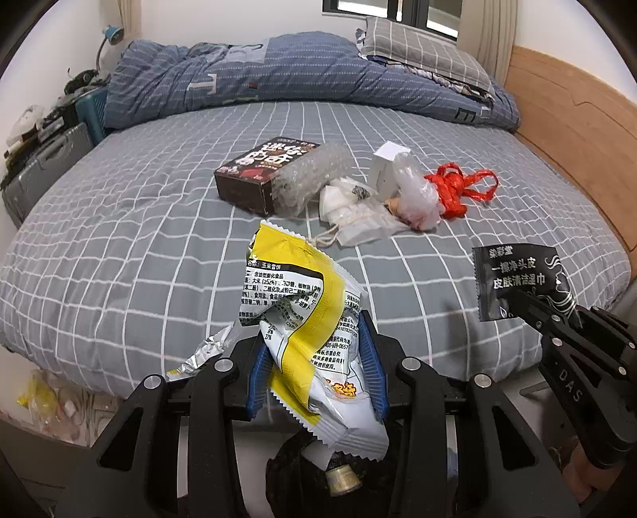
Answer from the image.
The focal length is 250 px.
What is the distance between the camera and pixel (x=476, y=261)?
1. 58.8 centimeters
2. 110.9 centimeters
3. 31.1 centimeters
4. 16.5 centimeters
4. 16.5 centimeters
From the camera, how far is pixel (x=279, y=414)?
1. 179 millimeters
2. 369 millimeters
1. 179 millimeters
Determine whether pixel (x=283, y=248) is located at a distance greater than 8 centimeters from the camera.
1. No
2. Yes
2. Yes
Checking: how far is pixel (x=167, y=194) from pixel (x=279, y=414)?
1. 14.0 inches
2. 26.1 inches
1. 14.0 inches
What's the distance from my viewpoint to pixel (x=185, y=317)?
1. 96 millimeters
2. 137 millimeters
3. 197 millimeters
3. 197 millimeters
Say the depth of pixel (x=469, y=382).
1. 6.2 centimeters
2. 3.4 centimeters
1. 6.2 centimeters
